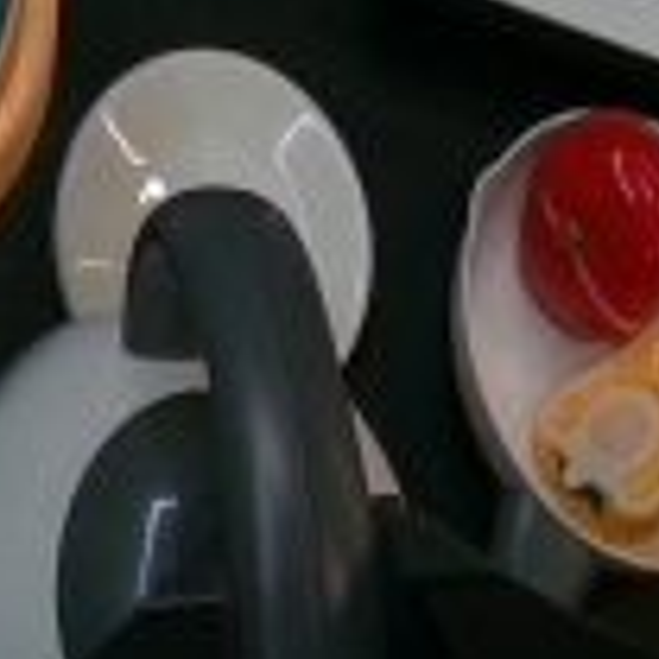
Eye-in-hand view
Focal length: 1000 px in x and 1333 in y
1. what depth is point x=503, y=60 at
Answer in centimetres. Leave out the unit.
37.4
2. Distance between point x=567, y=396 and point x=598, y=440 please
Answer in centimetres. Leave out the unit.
1.6
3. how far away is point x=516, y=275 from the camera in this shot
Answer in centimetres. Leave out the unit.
33.3
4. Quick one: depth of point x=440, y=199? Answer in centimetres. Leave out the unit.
35.2
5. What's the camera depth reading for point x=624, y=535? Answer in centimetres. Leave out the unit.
30.4
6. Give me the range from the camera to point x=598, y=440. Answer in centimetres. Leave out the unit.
31.1
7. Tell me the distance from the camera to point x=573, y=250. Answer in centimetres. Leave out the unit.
31.8
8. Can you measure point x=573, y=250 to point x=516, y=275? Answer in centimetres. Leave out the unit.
2.2
